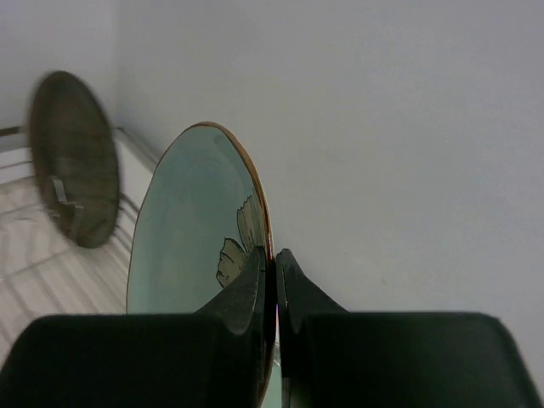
**Question:** Say the depth of the spot at <482, 59>. (in millimeters)
**Answer:** around 363 millimetres

**Question:** Is distance camera to the mint-green plate at pixel <191, 234> smaller than 160 millimetres? True or false?
**Answer:** false

**Question:** Could you tell me how far apart the mint-green plate at pixel <191, 234> and the spot at <62, 298> really are? (in millimeters)
**Answer:** around 391 millimetres

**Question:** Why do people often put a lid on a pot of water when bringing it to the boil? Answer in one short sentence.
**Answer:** The lid traps heat so the water boils faster.

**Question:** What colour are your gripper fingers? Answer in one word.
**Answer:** Black

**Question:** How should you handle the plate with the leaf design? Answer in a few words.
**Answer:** Grip its edge gently but firmly

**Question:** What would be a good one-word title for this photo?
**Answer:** Tableware

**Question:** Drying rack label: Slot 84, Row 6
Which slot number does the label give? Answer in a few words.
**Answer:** Slot 84

**Question:** Hey, which is nearer the camera, the spot at <98, 173> or the spot at <363, 218>?
**Answer:** the spot at <98, 173>

